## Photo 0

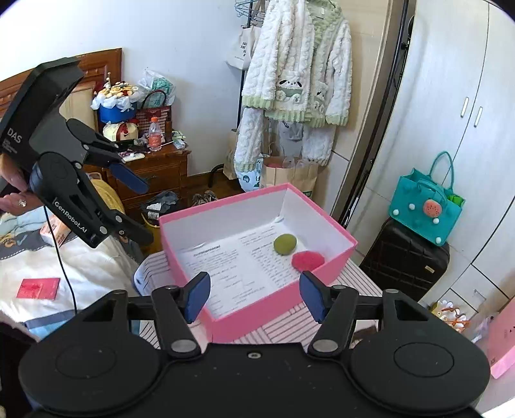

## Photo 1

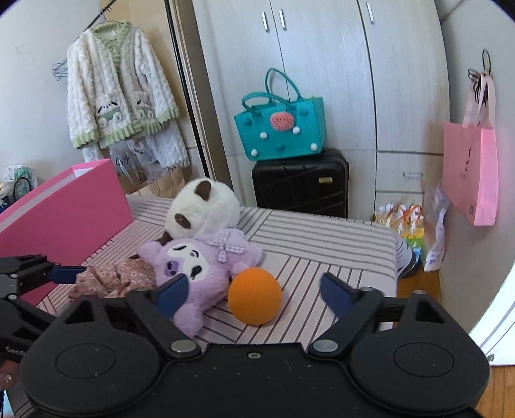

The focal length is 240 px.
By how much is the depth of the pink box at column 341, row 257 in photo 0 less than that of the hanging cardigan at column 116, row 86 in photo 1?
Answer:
45.2 cm
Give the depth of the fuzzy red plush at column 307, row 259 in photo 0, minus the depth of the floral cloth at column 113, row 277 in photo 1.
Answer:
26.9 cm
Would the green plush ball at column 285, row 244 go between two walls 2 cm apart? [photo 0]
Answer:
nope
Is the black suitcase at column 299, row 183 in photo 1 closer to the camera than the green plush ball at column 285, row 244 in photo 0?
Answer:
nope
